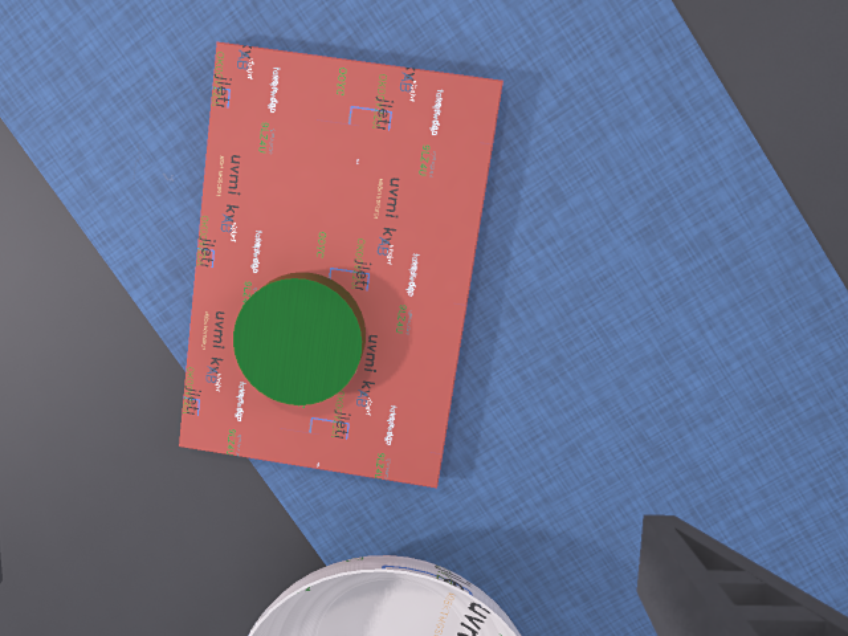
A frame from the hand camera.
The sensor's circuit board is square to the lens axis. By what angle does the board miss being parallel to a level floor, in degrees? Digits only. 12
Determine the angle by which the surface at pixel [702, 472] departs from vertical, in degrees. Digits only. 90
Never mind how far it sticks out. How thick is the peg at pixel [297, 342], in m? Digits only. 0.047
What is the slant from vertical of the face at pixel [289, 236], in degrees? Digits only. 90
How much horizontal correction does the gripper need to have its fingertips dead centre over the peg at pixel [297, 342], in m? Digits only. 0.036
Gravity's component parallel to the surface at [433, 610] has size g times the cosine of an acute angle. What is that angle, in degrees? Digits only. 90
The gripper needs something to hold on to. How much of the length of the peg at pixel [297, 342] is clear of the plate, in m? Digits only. 0.015
